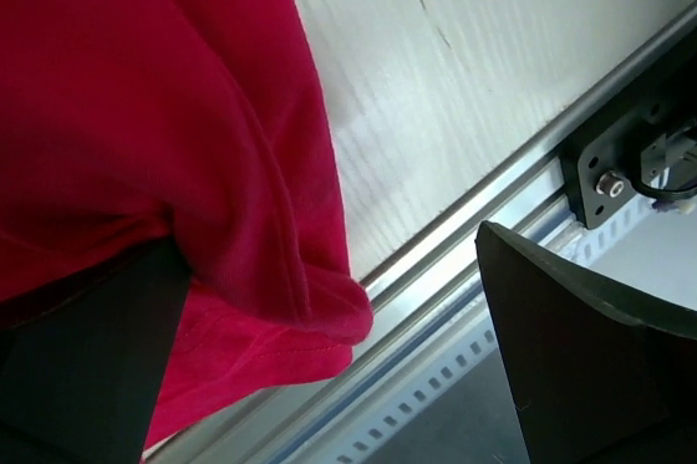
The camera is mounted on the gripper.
- left or right from the gripper to the red cloth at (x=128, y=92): Left.
- the red cloth observed depth: 0.107 meters.
